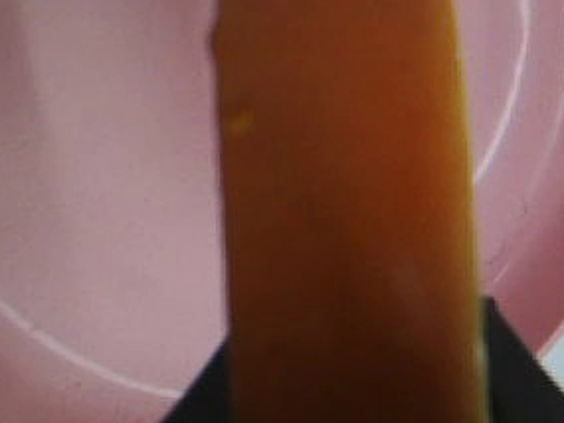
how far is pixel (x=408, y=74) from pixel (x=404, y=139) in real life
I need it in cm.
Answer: 0.5 cm
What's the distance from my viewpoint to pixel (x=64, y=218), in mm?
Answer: 232 mm
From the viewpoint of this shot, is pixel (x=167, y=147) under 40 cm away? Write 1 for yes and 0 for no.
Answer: 1
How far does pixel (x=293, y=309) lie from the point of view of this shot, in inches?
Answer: 2.8 in
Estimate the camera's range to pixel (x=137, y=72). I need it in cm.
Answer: 23.0 cm
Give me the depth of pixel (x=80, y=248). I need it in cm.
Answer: 23.5 cm
